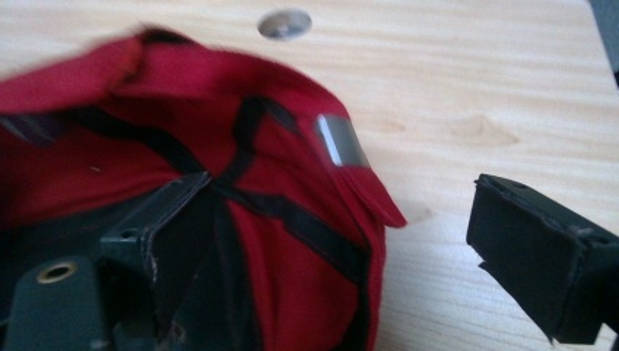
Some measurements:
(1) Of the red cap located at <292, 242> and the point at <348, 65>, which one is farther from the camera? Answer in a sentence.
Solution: Between the point at <348, 65> and the red cap located at <292, 242>, the greater distance from the camera belongs to the point at <348, 65>.
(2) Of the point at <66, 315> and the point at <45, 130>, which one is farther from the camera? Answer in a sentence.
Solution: Between the point at <45, 130> and the point at <66, 315>, the greater distance from the camera belongs to the point at <45, 130>.
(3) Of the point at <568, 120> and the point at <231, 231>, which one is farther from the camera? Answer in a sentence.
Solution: Between the point at <231, 231> and the point at <568, 120>, the greater distance from the camera belongs to the point at <568, 120>.
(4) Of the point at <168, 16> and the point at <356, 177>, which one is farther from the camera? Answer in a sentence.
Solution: Between the point at <356, 177> and the point at <168, 16>, the greater distance from the camera belongs to the point at <168, 16>.
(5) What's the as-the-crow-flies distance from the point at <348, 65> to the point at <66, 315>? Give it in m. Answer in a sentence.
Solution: The estimated distance from the point at <66, 315> to the point at <348, 65> is 0.234 meters.
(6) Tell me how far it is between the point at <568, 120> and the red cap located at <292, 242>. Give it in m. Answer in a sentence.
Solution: The Euclidean distance from the point at <568, 120> to the red cap located at <292, 242> measures 0.185 meters.
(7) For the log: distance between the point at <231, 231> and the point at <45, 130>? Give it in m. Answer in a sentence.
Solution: The actual distance between the point at <231, 231> and the point at <45, 130> is close to 0.100 meters.
